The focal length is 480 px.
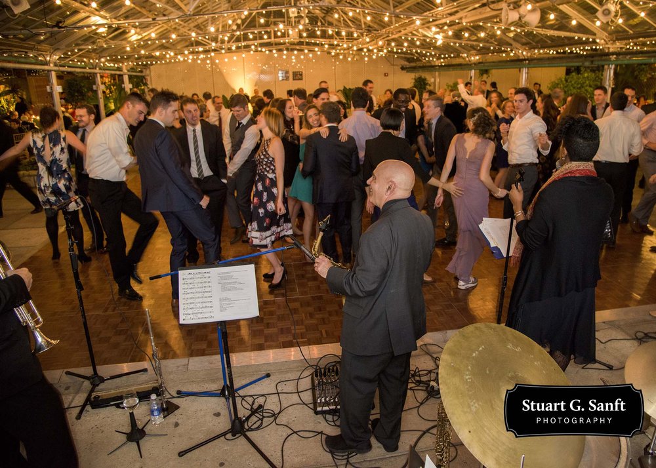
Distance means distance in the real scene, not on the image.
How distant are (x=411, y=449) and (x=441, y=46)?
18.2m

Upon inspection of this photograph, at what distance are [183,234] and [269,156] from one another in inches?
41.8

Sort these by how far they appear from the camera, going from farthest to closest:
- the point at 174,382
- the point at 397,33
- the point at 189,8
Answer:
the point at 397,33 > the point at 189,8 > the point at 174,382

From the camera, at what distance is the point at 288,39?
53.0 ft

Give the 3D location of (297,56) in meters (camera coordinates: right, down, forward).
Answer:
(-1.40, -8.17, 22.02)

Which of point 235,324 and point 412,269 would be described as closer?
point 412,269

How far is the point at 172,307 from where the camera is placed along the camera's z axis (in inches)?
175

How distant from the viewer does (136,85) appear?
19953 millimetres

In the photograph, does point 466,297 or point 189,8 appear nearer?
point 466,297

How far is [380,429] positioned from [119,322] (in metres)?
2.60

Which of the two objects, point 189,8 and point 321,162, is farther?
point 189,8

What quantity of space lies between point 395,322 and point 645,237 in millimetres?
5280

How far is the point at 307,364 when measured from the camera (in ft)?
11.5

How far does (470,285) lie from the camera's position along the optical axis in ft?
15.5

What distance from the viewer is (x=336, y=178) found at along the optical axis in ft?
15.2

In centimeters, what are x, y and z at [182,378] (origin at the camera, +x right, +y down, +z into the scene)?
(-102, 101, 335)

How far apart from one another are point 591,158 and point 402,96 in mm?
4165

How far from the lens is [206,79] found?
21750 mm

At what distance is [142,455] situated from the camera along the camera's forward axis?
2.66m

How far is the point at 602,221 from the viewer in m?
2.69

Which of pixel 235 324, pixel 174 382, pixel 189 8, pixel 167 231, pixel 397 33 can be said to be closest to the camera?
pixel 174 382

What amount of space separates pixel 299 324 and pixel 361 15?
13.3m

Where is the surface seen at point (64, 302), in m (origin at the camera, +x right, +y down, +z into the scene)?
(-2.49, 0.65, 4.52)
